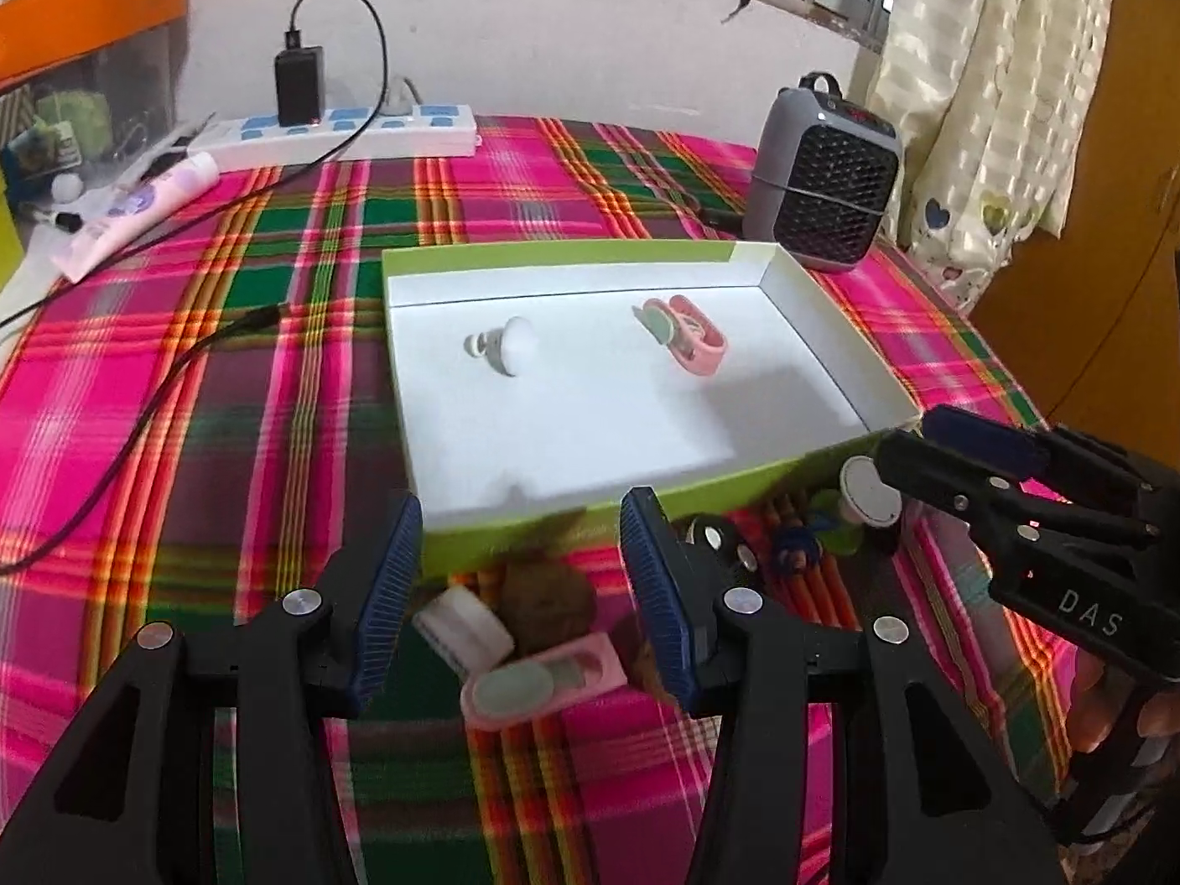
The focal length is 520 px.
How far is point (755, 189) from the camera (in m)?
0.320
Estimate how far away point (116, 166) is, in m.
0.355
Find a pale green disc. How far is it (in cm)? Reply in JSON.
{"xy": [546, 681], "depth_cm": 12.4}
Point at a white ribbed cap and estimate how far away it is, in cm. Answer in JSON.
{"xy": [462, 627], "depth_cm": 12.9}
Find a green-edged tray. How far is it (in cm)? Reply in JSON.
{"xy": [831, 337], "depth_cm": 25.6}
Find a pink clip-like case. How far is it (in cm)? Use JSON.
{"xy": [684, 341], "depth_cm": 24.5}
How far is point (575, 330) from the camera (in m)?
0.259
